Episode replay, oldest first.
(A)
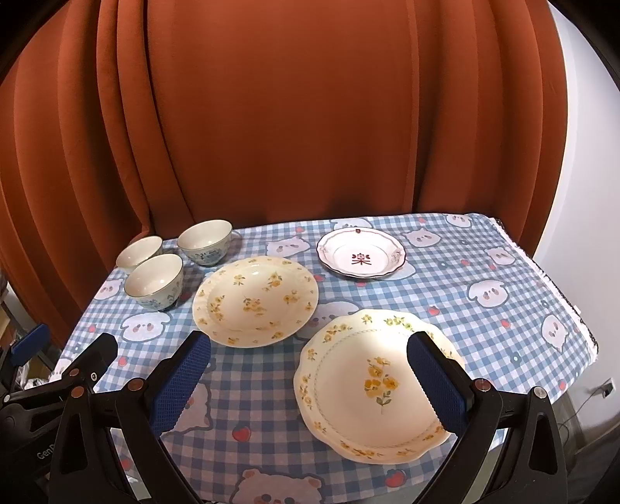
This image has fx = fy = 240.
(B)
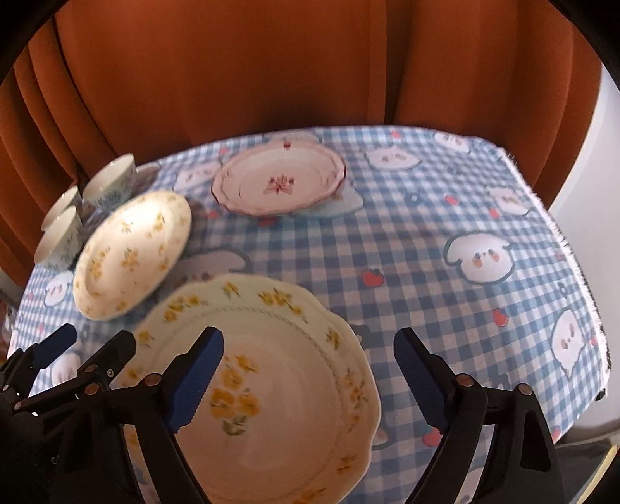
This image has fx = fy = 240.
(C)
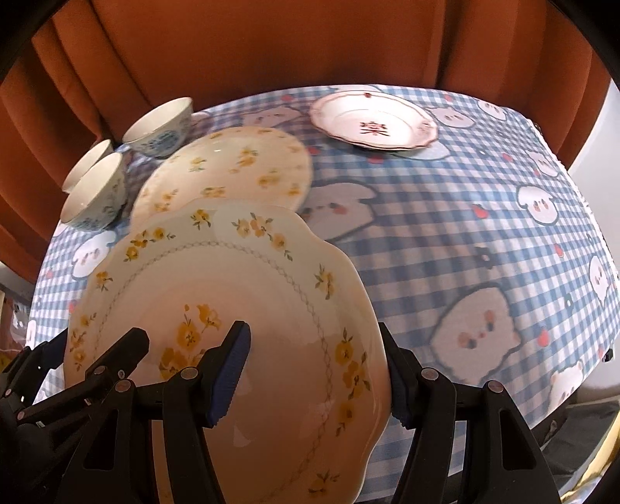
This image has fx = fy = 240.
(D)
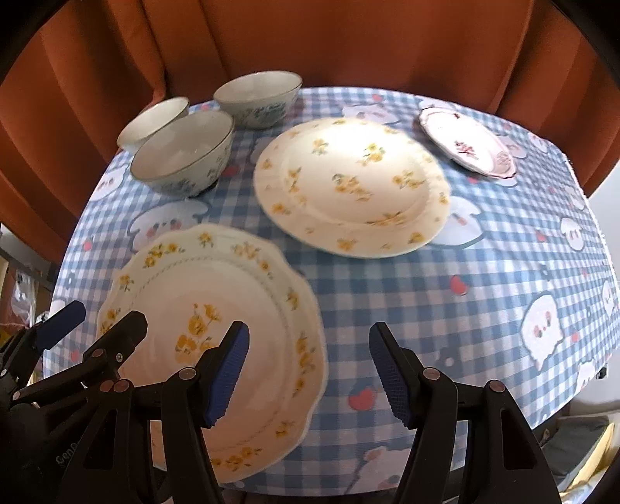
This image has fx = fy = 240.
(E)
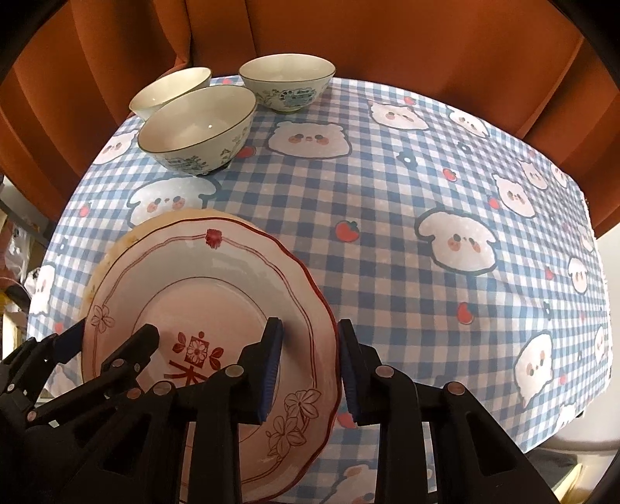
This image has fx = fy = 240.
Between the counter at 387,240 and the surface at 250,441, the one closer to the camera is the surface at 250,441.
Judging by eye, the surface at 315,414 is 9.8 cm from the camera.
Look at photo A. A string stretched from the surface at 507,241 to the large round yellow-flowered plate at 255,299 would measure 69.6 cm.
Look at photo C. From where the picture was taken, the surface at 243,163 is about 25.9 cm away.
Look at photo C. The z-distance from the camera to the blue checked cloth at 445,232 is 21.0 cm.
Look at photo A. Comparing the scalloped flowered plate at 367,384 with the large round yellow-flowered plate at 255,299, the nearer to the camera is the scalloped flowered plate.
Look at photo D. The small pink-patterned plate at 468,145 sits 29.1 cm from the camera.
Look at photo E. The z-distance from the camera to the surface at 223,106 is 20.9 cm.
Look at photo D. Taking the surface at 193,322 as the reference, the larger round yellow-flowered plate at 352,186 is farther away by 6.0 cm.
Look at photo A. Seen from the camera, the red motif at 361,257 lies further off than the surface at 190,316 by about 10.4 cm.
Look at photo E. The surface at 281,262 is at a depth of 12.9 cm.
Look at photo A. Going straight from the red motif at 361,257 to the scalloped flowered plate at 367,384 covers 27.3 cm.
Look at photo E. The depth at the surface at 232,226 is 13.7 cm.
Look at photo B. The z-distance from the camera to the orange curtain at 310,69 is 31.1 cm.
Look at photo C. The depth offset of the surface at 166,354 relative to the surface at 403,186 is -11.3 cm.
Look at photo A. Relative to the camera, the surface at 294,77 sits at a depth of 38.7 cm.
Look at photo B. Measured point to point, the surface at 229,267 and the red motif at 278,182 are 14.4 cm apart.
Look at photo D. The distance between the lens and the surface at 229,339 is 9.6 cm.
